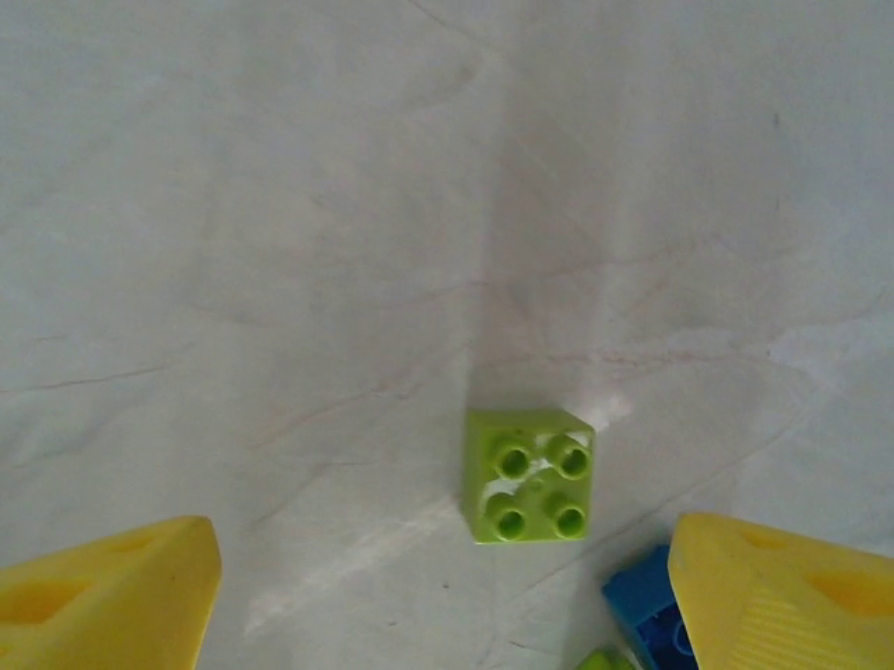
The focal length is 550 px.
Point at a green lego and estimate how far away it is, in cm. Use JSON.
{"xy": [528, 457], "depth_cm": 13.8}
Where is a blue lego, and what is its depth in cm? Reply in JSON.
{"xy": [640, 599], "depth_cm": 15.5}
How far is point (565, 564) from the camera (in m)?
0.169
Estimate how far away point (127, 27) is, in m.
0.133
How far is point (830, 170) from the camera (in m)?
0.171
